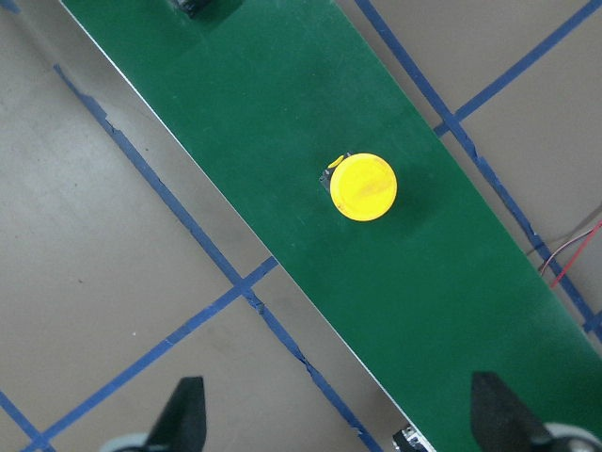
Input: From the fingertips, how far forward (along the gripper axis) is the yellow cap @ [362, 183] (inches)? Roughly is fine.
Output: ~5 in
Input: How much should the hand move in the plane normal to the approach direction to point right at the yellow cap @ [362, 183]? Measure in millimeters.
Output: 26 mm right / 71 mm up
